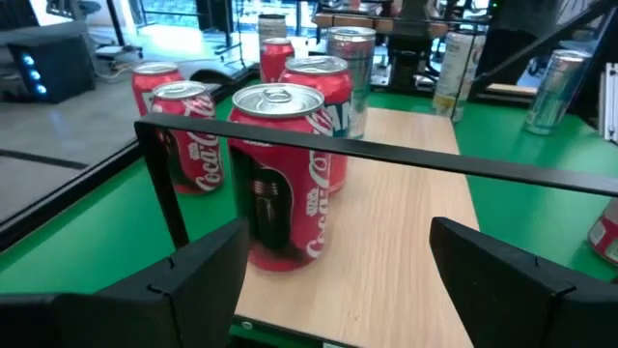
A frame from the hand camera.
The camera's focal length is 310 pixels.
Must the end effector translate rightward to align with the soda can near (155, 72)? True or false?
False.

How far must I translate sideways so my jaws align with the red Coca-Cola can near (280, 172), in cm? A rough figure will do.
left 3

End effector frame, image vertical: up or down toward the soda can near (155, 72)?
up

